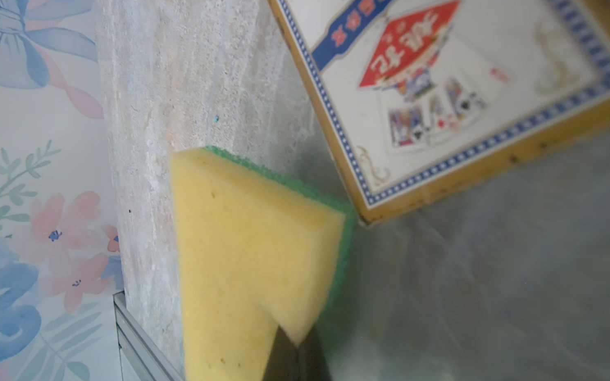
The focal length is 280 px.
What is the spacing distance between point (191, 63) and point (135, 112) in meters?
0.12

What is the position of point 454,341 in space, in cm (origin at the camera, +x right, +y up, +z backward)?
(4.3, -4.0, -8.2)

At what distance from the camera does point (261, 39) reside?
0.12 meters

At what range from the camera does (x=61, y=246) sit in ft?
1.14

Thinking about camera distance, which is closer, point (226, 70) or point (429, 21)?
point (429, 21)

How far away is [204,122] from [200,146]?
0.051ft

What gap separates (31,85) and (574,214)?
18.58 inches

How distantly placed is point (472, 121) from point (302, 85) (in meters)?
0.07

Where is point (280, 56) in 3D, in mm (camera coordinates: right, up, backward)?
(-11, 54, -114)

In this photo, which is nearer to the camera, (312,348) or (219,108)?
(312,348)

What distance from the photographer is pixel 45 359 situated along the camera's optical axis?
1.139 ft

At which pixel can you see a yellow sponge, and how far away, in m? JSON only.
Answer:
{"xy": [248, 262], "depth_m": 0.086}

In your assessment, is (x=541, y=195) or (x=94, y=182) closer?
(x=541, y=195)

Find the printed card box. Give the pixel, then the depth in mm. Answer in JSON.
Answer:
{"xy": [456, 71], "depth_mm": 61}

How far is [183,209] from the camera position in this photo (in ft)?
0.34

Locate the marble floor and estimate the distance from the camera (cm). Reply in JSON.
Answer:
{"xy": [187, 57], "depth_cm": 16.8}

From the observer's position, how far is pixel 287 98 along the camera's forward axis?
0.11 metres

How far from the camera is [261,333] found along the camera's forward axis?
0.295 feet

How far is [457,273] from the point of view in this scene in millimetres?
80

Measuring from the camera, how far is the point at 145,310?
0.30 m
